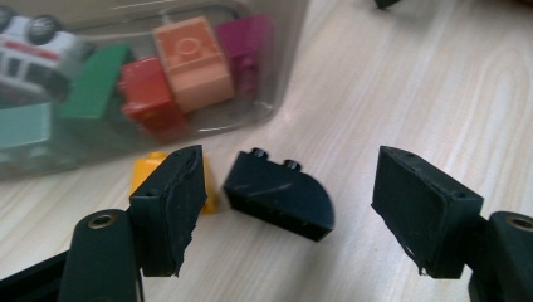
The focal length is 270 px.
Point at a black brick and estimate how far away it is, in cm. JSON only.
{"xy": [280, 194], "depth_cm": 11.4}
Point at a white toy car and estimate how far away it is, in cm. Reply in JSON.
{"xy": [34, 47], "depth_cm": 13.2}
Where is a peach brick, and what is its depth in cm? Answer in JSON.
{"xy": [191, 64], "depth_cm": 15.0}
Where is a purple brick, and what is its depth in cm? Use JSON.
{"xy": [248, 43], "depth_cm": 14.4}
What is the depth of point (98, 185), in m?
0.148
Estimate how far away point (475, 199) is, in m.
0.065
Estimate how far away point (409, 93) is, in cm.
17.5
